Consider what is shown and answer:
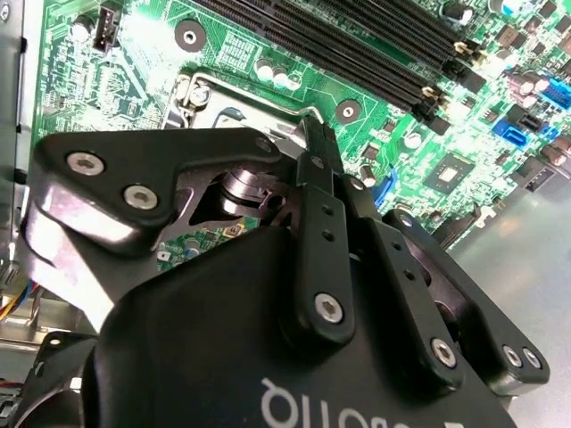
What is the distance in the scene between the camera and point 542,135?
0.609 ft

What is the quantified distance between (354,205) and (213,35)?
8.6 centimetres

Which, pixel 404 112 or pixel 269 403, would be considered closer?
pixel 269 403

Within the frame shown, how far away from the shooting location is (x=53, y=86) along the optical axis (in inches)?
5.63

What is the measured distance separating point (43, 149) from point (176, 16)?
0.085m

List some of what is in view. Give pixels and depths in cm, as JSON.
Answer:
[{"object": "motherboard", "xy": [144, 45], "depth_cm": 13.7}]

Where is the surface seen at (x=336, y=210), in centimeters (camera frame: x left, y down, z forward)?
(-1.6, -0.1, 10.6)

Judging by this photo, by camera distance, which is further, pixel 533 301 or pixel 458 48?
pixel 533 301

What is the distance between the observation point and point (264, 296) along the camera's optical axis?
0.075m

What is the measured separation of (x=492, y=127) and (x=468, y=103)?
22 mm

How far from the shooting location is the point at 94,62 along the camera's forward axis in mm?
139

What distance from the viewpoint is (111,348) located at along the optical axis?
0.056 m

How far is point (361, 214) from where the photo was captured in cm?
11.9

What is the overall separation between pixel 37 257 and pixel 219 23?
10.5 centimetres

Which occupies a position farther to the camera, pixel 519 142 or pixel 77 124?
pixel 519 142

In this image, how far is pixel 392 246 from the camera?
0.102m

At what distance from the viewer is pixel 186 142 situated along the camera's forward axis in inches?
3.95

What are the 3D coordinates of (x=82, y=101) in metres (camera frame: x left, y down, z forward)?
(0.085, -0.047, 0.148)
